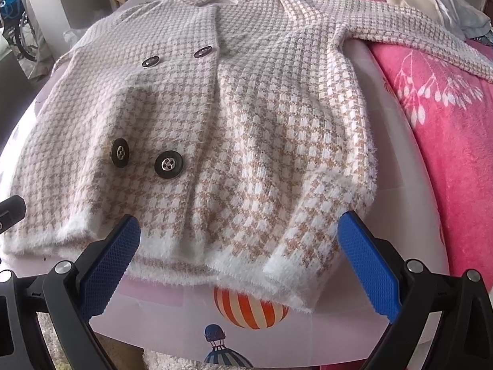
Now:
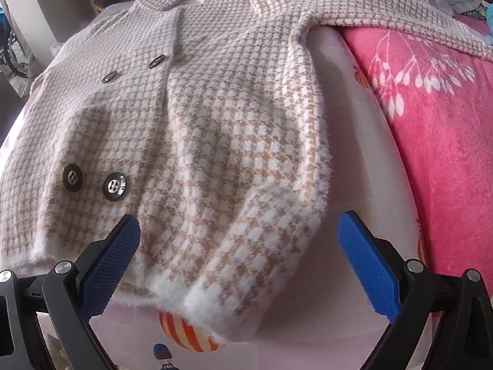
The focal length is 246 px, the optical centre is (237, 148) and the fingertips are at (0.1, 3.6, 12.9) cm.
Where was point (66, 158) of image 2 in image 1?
[114, 133]
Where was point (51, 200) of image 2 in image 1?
[97, 174]
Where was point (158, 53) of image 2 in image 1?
[201, 44]
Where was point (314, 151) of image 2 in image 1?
[362, 143]
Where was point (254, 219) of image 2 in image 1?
[322, 195]
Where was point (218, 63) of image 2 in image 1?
[265, 61]
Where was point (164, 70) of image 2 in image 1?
[214, 60]
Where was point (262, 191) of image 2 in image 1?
[322, 173]
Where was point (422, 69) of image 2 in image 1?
[440, 86]
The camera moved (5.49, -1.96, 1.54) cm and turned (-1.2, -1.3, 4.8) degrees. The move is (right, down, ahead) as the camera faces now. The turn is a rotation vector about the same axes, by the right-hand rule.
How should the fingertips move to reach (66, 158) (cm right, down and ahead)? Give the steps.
In image 1: (114, 133)
Lens distortion: too large to triangulate
Depth ≈ 20.3 cm
Right of the camera ≈ -17.1 cm
Down from the camera ≈ 1.0 cm
From the fingertips = (right, down, depth) - fingertips = (-17.1, 1.0, 20.3) - (0.1, 3.6, 12.9) = (-17.2, -2.6, 7.4) cm
Would closing now pinch that exact spot? no
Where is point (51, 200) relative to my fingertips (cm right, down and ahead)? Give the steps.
In image 1: (97, 174)
Lens distortion: too large to triangulate
Depth ≈ 17.6 cm
Right of the camera ≈ -17.3 cm
Down from the camera ≈ 4.8 cm
From the fingertips = (right, down, depth) - fingertips = (-17.3, 4.8, 17.6) - (0.1, 3.6, 12.9) = (-17.4, 1.2, 4.7) cm
Would closing now pinch that exact spot? no
